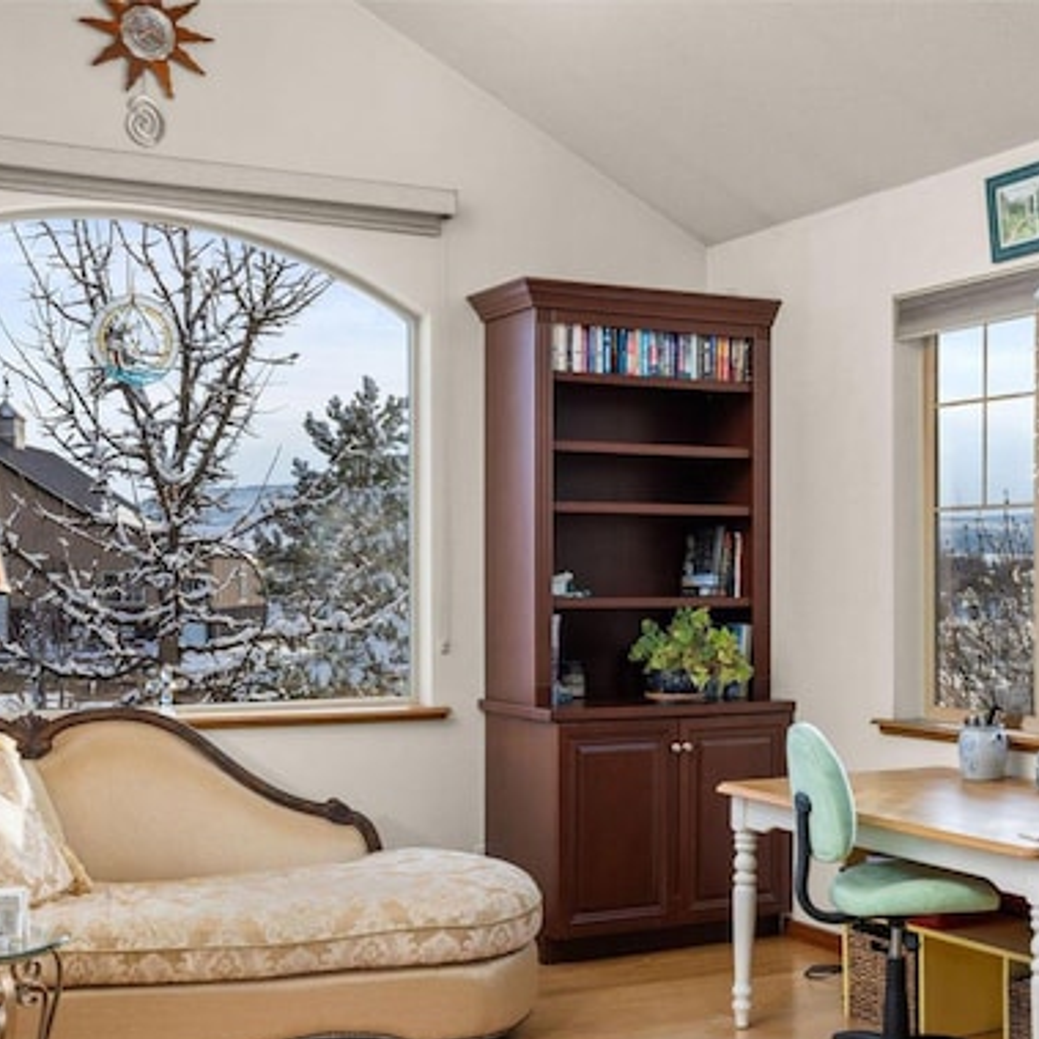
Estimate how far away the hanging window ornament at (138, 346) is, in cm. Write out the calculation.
Endpoints: (133, 291), (133, 388)
True span ≈ 31.5 cm
Span in pixels = 388 − 291 = 97 px
Focal length ≈ 1750 px
Distance from the camera = focal length × true span ÷ span in pixels = 1750 × 31.5 ÷ 97 = 568.3 cm
